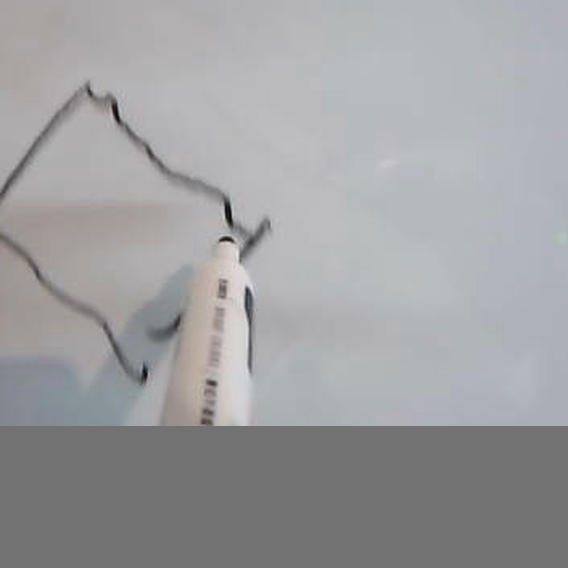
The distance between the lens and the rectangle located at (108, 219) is 238 mm.
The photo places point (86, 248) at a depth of 245 mm.
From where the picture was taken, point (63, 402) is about 269 mm away.
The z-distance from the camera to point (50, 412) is 273 mm.
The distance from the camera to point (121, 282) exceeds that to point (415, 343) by 33 mm.
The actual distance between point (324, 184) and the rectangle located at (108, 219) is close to 74 mm.
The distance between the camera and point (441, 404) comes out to 209 mm.
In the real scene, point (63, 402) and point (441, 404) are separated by 140 mm, point to point.
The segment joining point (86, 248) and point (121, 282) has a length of 17 mm.
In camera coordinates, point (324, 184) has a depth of 214 mm.
